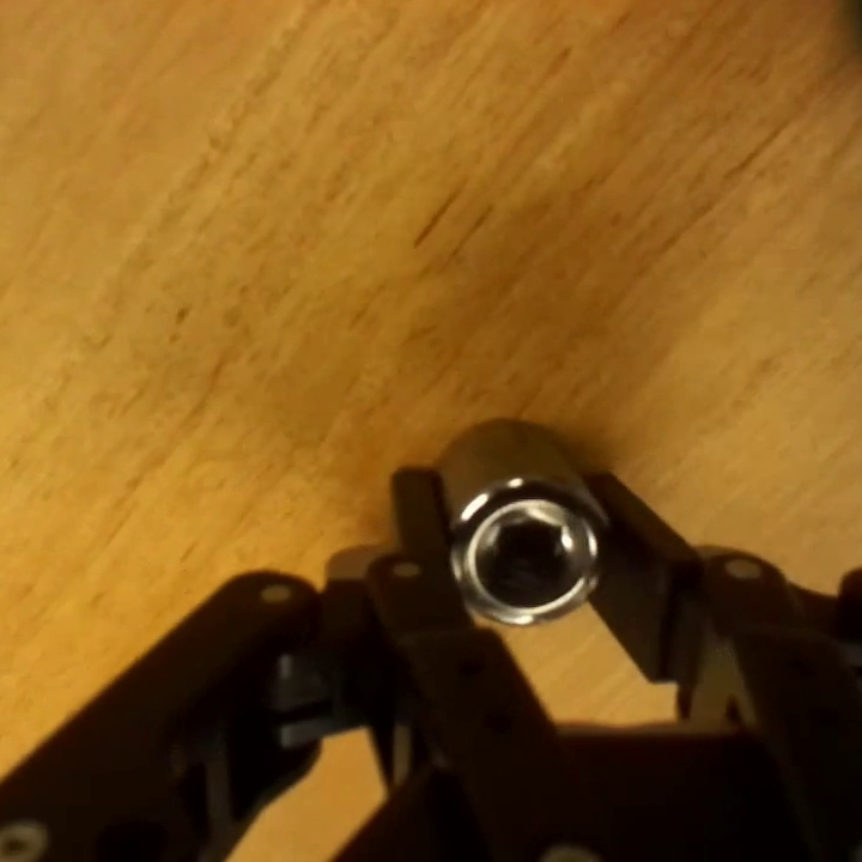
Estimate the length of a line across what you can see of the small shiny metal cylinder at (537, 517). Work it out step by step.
Actual size ≈ 2.4 cm
Endpoints: (450, 532), (599, 507)
Apparent size = √((599 − 450)² + (532 − 507)²) = 151 px
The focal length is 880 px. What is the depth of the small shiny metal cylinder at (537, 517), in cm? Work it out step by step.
Depth = focal length × actual size ÷ apparent size = 880 × 2.4 ÷ 151 = 14.0 cm
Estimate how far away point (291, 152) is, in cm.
15.2
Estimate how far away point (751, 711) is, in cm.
9.0
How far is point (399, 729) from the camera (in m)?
0.110
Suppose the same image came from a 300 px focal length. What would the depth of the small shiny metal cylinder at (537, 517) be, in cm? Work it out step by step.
Depth = focal length × actual size ÷ apparent size = 300 × 2.4 ÷ 151 = 4.8 cm
